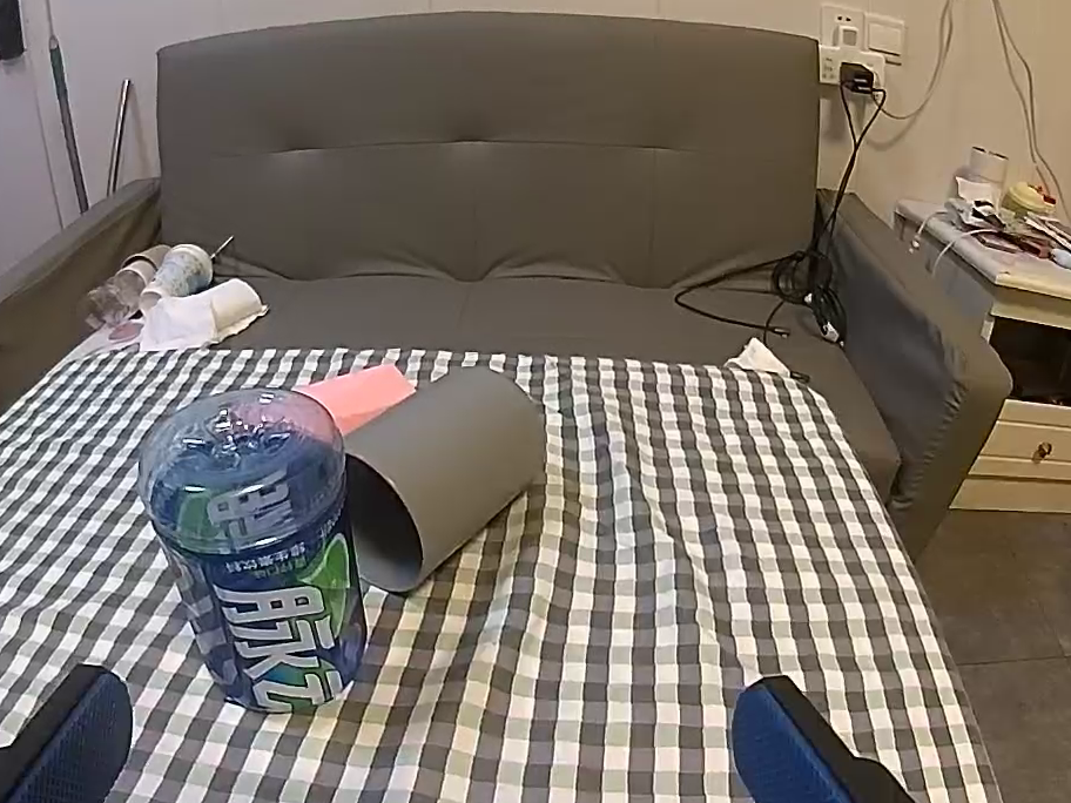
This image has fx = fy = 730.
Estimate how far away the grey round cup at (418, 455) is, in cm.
31.7
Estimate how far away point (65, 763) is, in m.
0.081
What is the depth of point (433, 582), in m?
0.325
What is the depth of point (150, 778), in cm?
24.0
